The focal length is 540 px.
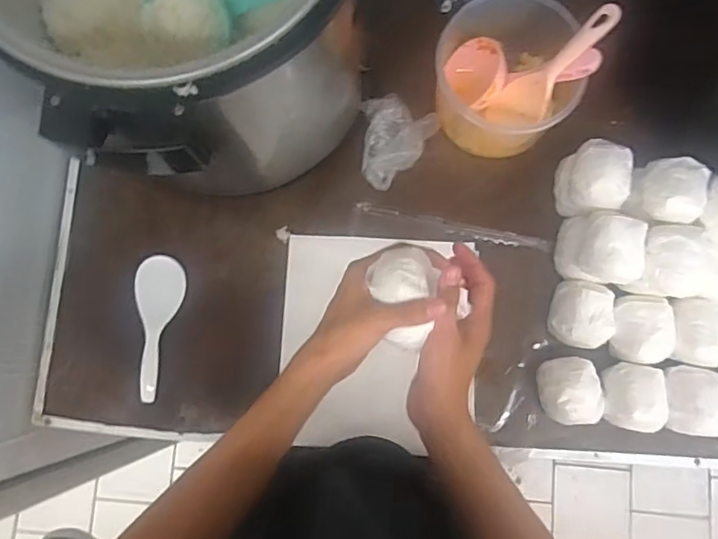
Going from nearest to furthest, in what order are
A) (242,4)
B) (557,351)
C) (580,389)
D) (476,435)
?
1. (476,435)
2. (242,4)
3. (580,389)
4. (557,351)

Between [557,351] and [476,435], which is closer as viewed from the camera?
[476,435]

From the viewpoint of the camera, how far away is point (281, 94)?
2.109 ft

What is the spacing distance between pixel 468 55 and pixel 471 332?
442 mm

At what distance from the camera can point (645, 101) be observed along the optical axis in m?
0.716

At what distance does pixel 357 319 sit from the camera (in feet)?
1.467

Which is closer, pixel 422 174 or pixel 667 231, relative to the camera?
pixel 667 231

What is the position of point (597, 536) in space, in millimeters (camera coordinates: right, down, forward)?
(633, 708, 1417)

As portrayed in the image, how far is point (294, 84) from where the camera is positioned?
0.638m

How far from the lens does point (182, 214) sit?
0.733 meters

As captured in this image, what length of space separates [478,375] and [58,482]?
0.595m

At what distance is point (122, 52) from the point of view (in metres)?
0.627

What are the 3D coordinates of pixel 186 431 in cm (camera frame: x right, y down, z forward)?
(-22.5, 21.2, 70.9)

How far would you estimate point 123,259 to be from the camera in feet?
2.389

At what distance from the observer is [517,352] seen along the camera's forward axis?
2.353ft

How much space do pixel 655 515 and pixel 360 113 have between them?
4.527 feet

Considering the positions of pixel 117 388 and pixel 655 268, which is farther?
pixel 117 388

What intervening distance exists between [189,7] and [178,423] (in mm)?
498

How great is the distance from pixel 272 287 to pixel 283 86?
0.256 meters

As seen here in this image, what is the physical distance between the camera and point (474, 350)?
46.0 cm

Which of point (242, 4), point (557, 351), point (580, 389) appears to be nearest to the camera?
point (242, 4)

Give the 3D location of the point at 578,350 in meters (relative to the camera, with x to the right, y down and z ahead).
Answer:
(0.292, 0.108, 0.716)

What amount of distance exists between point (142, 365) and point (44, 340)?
5.43 inches
